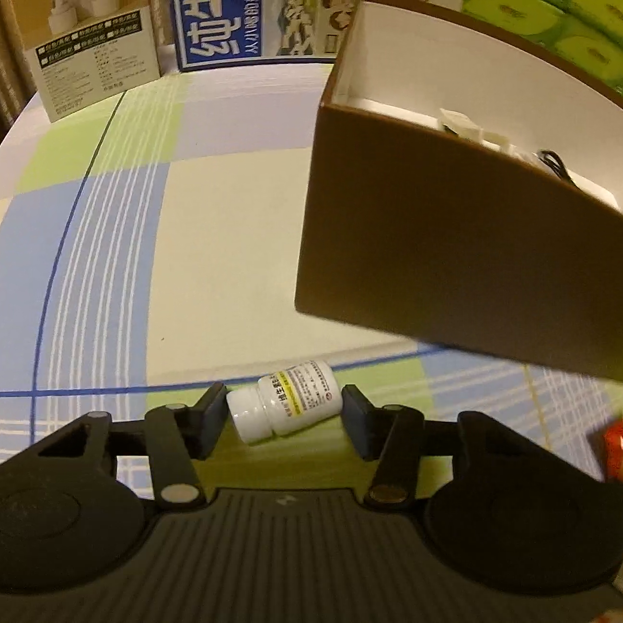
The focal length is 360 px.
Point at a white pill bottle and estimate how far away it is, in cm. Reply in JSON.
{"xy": [298, 397], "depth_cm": 13.5}
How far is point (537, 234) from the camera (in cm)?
9.6
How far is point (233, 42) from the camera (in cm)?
30.0
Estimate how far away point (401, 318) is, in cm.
16.4
